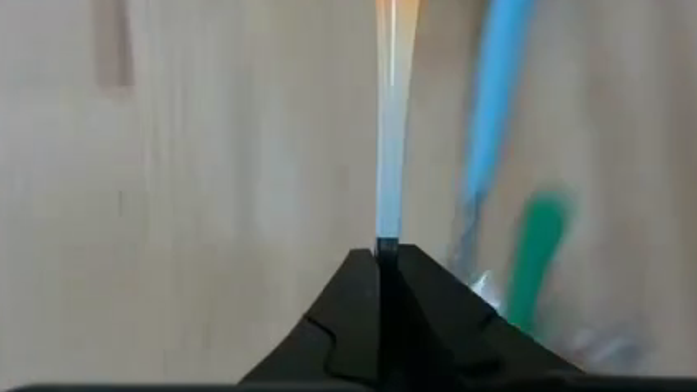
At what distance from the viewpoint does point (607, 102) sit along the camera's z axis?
0.230m

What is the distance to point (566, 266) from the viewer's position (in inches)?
8.62

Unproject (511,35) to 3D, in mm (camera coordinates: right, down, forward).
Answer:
(62, -61, 203)

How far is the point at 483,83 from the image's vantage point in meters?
0.204

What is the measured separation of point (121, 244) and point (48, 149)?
0.036 metres

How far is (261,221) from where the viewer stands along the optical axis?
0.580 feet

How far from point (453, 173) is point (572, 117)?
62mm

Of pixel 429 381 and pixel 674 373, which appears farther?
pixel 674 373

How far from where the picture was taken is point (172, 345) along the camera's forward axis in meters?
0.166

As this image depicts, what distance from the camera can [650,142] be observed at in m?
0.238

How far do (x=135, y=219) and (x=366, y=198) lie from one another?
0.077 meters

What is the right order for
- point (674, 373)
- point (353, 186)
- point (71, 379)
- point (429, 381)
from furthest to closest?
point (674, 373)
point (353, 186)
point (71, 379)
point (429, 381)

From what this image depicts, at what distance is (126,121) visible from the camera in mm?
163

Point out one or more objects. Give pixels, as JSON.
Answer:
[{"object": "thin utensil", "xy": [392, 56]}]

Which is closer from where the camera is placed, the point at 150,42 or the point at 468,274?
the point at 150,42

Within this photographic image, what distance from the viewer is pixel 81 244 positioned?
158mm

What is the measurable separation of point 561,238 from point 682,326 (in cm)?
7.7

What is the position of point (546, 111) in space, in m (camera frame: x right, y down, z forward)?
(0.080, -0.035, 0.219)
